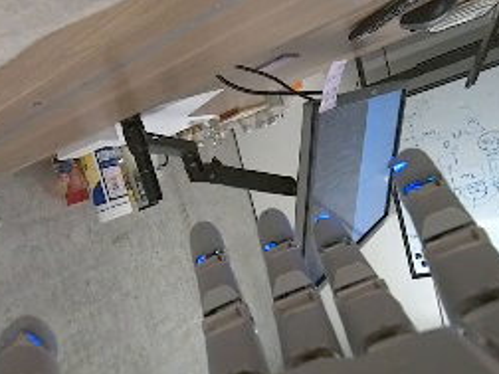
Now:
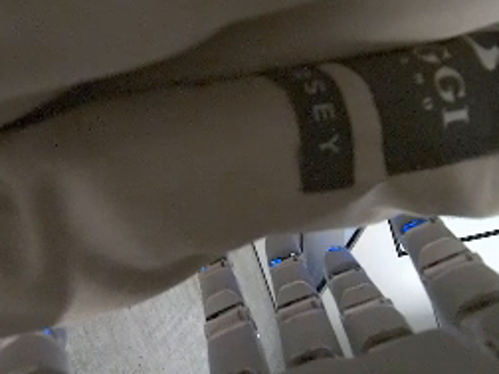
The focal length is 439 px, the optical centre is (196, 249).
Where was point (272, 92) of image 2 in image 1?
out of view
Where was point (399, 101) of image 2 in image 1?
out of view
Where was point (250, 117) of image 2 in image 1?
out of view
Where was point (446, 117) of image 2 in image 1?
out of view
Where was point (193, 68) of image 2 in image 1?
out of view
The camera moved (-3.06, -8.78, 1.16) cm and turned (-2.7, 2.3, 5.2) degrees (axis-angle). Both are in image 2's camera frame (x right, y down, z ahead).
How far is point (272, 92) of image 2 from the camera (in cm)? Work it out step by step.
In image 1: out of view, so can't triangulate
Depth by eye ≈ 8.1 cm
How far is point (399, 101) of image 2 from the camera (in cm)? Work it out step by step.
In image 1: out of view, so can't triangulate
Depth by eye ≈ 8.4 cm
